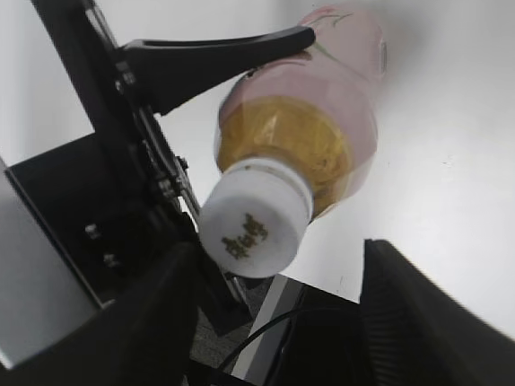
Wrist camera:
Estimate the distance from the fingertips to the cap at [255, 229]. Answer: 0.016 m
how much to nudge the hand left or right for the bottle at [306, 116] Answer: Right 0.009 m
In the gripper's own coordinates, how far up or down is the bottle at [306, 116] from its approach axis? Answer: Up 0.035 m
